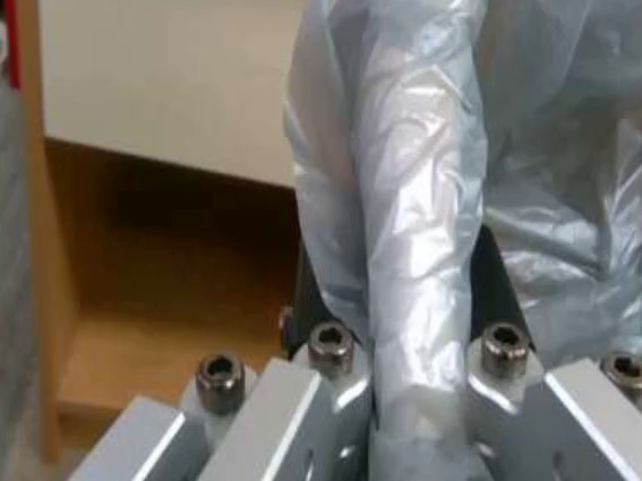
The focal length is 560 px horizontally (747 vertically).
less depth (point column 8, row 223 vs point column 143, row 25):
point column 143, row 25
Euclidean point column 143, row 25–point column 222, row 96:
57 millimetres
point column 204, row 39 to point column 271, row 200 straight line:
401 millimetres
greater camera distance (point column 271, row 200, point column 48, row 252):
point column 271, row 200
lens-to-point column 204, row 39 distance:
333 millimetres
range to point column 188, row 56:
338 millimetres
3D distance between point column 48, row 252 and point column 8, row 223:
335 millimetres
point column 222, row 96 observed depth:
353 millimetres
